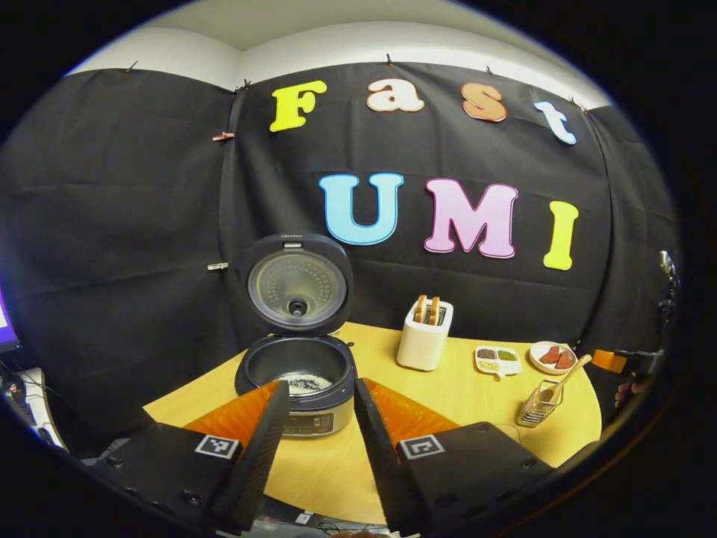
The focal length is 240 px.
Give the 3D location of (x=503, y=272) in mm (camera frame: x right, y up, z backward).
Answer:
(553, -11, -796)

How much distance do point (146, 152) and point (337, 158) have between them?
0.799m

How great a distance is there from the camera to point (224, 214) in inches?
38.82

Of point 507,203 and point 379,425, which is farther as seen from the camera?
point 507,203

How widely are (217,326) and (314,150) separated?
3.314 ft

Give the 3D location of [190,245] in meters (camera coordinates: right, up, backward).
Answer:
(-0.701, 0.119, -0.837)

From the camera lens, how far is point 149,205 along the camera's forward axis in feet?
2.029

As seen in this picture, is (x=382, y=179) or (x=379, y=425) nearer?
(x=379, y=425)

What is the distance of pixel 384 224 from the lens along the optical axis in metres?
0.893

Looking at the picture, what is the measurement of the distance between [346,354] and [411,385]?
0.790 feet

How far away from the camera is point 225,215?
38.99 inches

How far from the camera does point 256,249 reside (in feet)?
1.381

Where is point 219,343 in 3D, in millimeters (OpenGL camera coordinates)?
(-657, -409, -973)

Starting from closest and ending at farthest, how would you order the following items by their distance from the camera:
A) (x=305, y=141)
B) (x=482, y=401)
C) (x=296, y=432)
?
1. (x=296, y=432)
2. (x=482, y=401)
3. (x=305, y=141)

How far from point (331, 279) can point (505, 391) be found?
0.574 m

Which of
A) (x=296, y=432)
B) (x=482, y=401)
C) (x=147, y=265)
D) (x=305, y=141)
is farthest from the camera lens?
(x=305, y=141)

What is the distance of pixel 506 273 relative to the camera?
792mm

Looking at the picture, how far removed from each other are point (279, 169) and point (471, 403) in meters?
1.182

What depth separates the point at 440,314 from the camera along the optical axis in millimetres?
669

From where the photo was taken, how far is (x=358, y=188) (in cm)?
88.8

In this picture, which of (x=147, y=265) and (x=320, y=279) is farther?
(x=147, y=265)

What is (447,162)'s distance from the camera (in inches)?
30.42

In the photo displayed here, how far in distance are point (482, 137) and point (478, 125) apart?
68 mm
